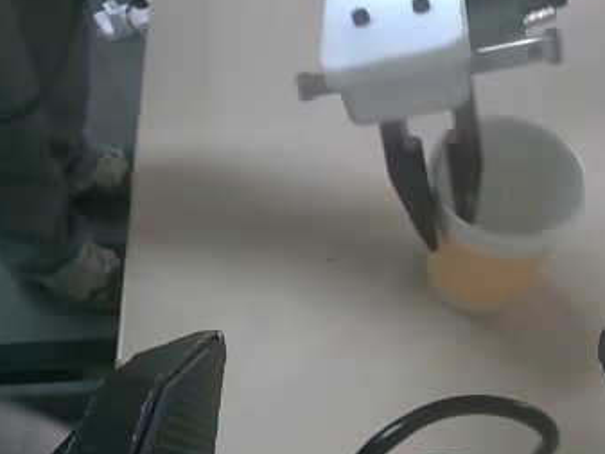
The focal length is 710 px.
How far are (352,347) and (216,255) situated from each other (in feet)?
0.302

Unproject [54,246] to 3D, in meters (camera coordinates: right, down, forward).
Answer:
(-0.390, 0.033, 1.145)

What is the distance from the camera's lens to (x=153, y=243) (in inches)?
15.53

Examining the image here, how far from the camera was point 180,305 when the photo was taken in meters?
0.369

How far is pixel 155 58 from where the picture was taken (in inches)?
19.36

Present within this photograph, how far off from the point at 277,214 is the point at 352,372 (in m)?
0.107

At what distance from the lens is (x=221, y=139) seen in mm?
443

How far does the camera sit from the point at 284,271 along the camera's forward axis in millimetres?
381

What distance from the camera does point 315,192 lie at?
41.4 cm

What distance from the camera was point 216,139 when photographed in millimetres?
443

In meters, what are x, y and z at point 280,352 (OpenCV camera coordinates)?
(-0.010, 0.063, 0.350)

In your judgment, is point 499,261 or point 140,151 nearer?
point 499,261

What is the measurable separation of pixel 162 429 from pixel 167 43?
1.498 feet

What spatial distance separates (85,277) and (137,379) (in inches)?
46.37

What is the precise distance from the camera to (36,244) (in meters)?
1.118

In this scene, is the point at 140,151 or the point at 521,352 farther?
the point at 140,151

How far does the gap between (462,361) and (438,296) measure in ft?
0.129

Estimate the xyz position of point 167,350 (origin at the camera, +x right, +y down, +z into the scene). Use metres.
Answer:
(-0.017, 0.016, 0.090)

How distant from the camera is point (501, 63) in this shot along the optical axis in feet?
0.804

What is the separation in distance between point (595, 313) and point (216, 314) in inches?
7.74
